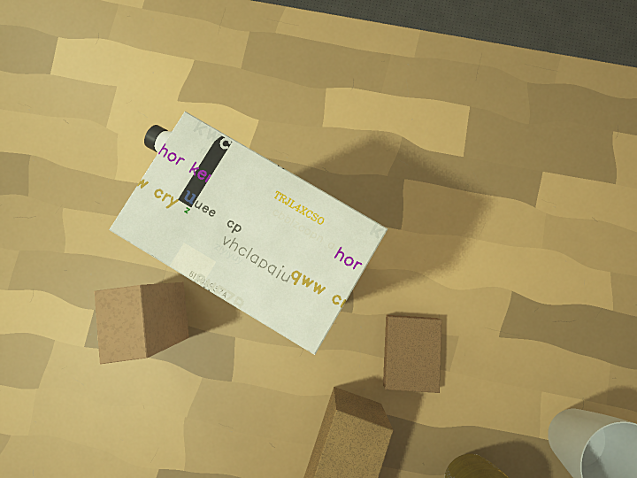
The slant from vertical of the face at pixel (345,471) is 90 degrees.
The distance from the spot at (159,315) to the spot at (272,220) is 22.9 cm.
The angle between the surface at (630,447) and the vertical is 10 degrees.
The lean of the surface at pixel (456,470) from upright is 6 degrees.
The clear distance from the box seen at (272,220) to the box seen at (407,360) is 7.2 cm.
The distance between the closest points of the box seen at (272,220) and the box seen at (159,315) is 5.5 cm.
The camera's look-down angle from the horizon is 85 degrees.
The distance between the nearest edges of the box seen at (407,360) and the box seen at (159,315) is 23.7 cm.
